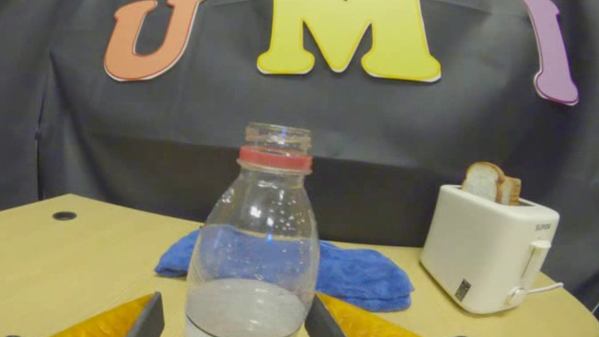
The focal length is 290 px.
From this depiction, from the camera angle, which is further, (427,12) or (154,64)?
(154,64)

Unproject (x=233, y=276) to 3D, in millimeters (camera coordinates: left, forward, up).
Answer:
(25, 106, -49)

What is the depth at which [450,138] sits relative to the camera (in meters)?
0.480

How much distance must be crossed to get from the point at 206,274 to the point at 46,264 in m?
0.374

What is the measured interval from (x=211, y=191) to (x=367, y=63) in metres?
0.450

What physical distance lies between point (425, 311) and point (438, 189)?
26.7 cm

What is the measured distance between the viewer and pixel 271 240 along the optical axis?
0.110m

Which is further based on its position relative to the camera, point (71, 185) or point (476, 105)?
point (71, 185)

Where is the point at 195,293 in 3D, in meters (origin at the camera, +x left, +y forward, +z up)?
(0.043, 0.110, -0.063)

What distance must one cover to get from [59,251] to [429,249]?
62.8 centimetres

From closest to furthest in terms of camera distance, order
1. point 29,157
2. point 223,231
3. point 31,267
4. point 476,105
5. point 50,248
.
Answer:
1. point 223,231
2. point 31,267
3. point 50,248
4. point 476,105
5. point 29,157

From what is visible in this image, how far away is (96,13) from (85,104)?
16.53 inches

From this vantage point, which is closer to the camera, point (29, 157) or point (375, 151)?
point (375, 151)

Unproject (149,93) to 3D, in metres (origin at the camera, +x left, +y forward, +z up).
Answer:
(0.370, 0.637, 0.222)

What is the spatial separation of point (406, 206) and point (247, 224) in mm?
477

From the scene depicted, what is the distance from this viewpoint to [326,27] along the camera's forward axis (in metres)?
0.524

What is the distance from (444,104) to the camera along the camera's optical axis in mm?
476

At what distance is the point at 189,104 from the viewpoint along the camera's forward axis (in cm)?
60.8

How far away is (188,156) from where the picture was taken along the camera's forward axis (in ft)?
2.008

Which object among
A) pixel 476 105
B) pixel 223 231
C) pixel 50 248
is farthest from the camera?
pixel 476 105

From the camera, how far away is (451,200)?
16.71 inches

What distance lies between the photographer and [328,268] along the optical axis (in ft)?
1.305

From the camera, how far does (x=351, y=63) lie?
52.0cm
